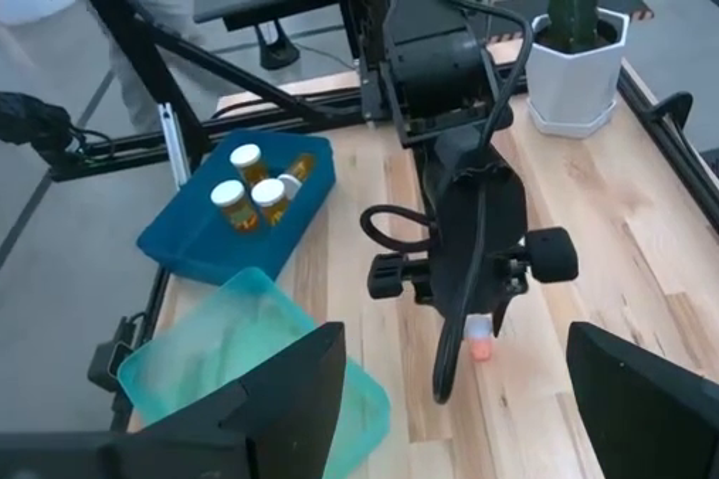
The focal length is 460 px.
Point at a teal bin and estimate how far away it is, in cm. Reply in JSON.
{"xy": [248, 320], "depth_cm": 58.4}
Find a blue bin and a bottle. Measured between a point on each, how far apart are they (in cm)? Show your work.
Blue bin: pixel (192, 241), depth ≈ 68.8 cm
Bottle: pixel (229, 197), depth ≈ 64.1 cm
Offset across the image ≈ 9.6 cm
Depth offset = 68.8 - 64.1 = 4.7 cm
Total distance = √(offset across the image² + depth offset²) = √(9.6² + 4.7²) = 10.7 cm
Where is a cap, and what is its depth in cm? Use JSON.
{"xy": [267, 193], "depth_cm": 63.5}
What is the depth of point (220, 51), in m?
2.84
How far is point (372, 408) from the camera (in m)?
0.49
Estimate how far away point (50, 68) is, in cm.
312.1
